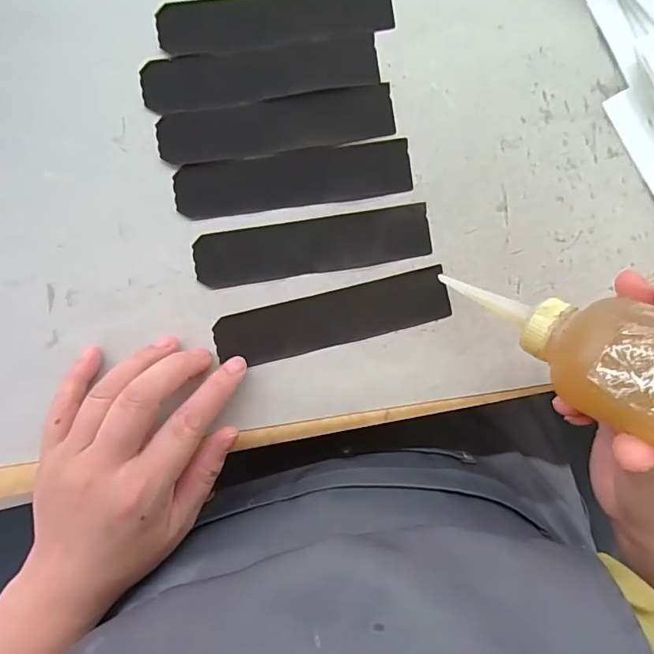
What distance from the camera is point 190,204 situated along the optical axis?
28.8 centimetres

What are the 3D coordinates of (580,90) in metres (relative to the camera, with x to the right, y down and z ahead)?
(0.158, -0.147, 0.302)

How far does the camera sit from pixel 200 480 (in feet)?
0.876

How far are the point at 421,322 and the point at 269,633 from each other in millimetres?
180

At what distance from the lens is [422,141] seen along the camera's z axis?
0.297 m

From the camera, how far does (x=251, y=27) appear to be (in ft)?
0.951

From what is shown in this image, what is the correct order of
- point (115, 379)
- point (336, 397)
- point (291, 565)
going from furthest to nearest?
point (336, 397) > point (115, 379) > point (291, 565)

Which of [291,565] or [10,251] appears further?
[10,251]

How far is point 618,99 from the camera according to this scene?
0.989ft

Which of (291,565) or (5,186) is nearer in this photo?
(291,565)

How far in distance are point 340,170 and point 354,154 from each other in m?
0.013

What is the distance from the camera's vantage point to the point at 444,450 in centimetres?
33.6

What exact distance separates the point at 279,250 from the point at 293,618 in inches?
7.39

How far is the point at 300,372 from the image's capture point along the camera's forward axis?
0.289m

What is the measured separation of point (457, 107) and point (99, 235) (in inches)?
9.07

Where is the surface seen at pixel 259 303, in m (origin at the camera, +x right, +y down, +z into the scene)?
(-0.040, -0.014, 0.287)

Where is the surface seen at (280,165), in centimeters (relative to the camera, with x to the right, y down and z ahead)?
(-2.8, -9.7, 29.3)

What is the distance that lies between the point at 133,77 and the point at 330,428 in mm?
239

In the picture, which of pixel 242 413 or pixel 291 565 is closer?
pixel 291 565

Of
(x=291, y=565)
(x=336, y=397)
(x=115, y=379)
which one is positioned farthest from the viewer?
(x=336, y=397)

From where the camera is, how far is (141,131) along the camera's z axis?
0.943 feet

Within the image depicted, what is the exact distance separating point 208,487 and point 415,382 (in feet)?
0.440

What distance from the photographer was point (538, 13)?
0.304 m
